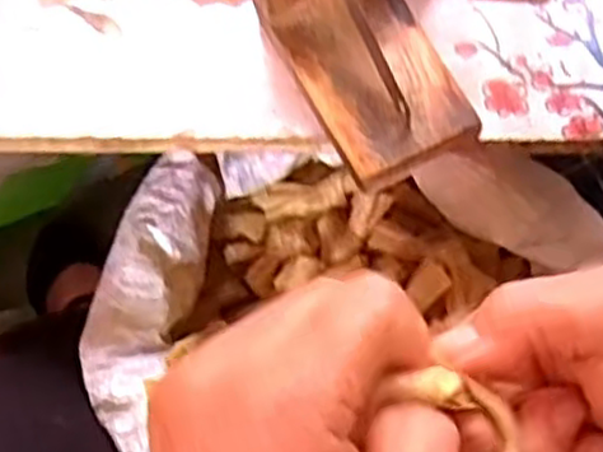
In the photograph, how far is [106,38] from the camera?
43.3cm

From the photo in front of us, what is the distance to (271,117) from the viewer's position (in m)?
0.408

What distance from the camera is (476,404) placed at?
238 mm

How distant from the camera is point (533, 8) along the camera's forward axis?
0.421 metres

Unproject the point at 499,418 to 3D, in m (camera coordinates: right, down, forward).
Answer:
(0.054, 0.053, 0.236)

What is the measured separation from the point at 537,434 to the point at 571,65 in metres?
0.224

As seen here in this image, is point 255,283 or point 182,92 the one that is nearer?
point 182,92

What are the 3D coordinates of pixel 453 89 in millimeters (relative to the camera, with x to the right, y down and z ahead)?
(69, -61, 391)

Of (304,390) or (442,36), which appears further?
(442,36)

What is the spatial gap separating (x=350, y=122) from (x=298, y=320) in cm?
18.1

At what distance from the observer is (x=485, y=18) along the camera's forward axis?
1.381 feet

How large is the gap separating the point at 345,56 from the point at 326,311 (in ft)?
0.671

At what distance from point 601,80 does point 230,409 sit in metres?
0.279

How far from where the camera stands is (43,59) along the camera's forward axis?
43.0cm

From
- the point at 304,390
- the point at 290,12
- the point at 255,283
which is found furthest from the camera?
the point at 255,283

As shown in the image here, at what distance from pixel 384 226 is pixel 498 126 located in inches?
3.94

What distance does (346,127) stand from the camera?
0.384 metres

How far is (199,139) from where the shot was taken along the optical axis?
40.8 cm

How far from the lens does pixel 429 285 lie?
43.6cm

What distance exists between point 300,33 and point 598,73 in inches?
5.55

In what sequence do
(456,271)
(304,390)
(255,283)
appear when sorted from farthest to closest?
(255,283)
(456,271)
(304,390)

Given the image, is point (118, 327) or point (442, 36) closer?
point (442, 36)

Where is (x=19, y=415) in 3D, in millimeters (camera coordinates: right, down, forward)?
(-138, 94, 449)
